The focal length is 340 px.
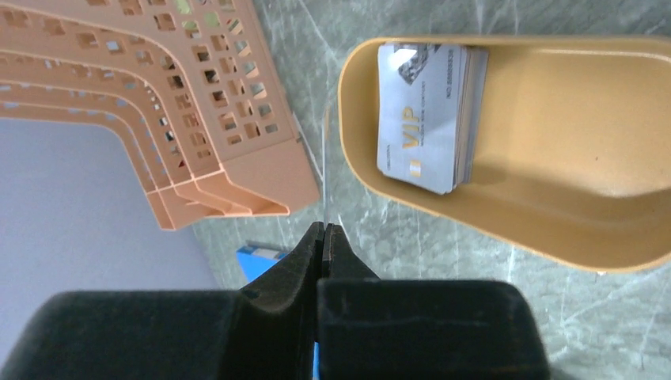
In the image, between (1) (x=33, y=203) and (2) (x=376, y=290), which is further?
(1) (x=33, y=203)

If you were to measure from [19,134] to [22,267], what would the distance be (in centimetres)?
24.0

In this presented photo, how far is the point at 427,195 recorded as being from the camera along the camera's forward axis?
0.227 m

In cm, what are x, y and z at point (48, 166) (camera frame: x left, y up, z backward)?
(55.1, 4.1, -63.8)

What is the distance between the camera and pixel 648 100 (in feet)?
0.510

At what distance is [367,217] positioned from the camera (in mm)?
325

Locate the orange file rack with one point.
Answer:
(158, 95)

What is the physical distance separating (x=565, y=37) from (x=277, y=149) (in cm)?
24.5

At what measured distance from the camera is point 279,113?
13.46 inches

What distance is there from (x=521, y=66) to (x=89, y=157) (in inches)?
30.65

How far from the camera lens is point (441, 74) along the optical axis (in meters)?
0.188

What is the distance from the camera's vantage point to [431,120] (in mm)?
203

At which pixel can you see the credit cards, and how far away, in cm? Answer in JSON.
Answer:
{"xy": [423, 119], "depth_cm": 20.6}

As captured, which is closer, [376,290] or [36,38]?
[376,290]

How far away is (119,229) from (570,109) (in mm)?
767

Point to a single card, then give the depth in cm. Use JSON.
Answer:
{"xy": [324, 159], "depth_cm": 33.5}

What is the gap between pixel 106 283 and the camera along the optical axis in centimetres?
65.1

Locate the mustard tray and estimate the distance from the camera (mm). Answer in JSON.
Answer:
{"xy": [554, 229], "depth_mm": 188}

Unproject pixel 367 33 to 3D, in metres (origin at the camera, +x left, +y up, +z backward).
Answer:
(-0.019, 0.114, -0.252)

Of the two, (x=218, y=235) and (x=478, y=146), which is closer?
(x=478, y=146)

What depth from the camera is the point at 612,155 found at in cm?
17.2
